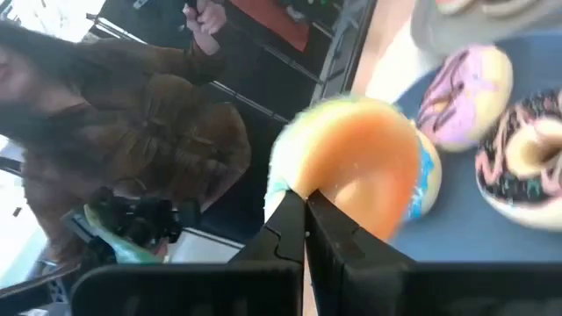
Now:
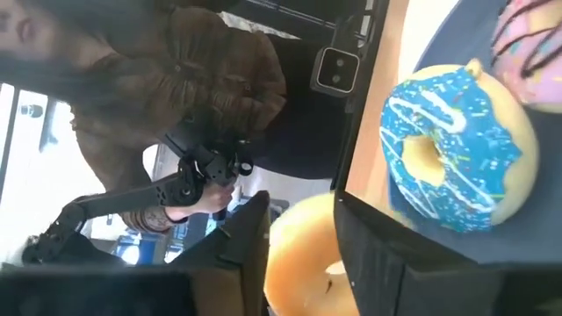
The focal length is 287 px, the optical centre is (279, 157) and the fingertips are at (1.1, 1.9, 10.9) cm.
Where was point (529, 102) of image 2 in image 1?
[437, 142]
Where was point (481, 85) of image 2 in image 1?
[416, 133]
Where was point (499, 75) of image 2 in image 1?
[423, 131]
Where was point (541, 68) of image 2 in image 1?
[441, 126]
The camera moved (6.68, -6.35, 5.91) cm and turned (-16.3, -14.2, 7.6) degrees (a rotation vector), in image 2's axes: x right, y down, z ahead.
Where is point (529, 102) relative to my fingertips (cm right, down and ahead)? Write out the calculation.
Same point in image 1: (437, 142)
Lens distortion: small
Corrected for the turn = (437, 142) rotated by (16.3, 14.2, -7.6) degrees = (555, 10)
Shift in y = 10 - 102 = -92 px
Pixels from centre = 10 - 157 = -147 px
Depth = (focal length * move down - pixels from centre * move ahead) / shift = (287 * (-6.35) - (-147) * 5.91) / (-92) = (-1822.45 - (-868.77)) / (-92) = -953.68 / (-92) = 10.4 cm
Right of the camera = (x - centre x) * depth / focal length = (529 - 279) * 10.4 / 287 = 9.1 cm
Down from the camera = (y - centre y) * depth / focal length = (102 - 157) * 10.4 / 287 = -2.0 cm
From the fingertips = (right, down, depth) - fingertips = (9.1, -2.0, 10.4) - (1.1, 1.9, 10.9) = (8.0, -3.9, -0.5) cm
If I closed now, would that point be between the fingertips? no
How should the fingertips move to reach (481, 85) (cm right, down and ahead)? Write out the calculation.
Same point in image 1: (416, 133)
Lens distortion: small
Corrected for the turn = (416, 133) rotated by (16.3, 14.2, -7.6) degrees = (523, 4)
Shift in y = 4 - 85 = -81 px
Pixels from centre = 4 - 157 = -153 px
Depth = (focal length * move down - pixels from centre * move ahead) / shift = (287 * (-6.35) - (-153) * 5.91) / (-81) = (-1822.45 - (-904.23)) / (-81) = -918.22 / (-81) = 11.3 cm
Right of the camera: about 8.1 cm
Down from the camera: about -2.9 cm
From the fingertips = (right, down, depth) - fingertips = (8.1, -2.9, 11.3) - (1.1, 1.9, 10.9) = (7.0, -4.8, 0.4) cm
If I closed now, would that point be between the fingertips? no
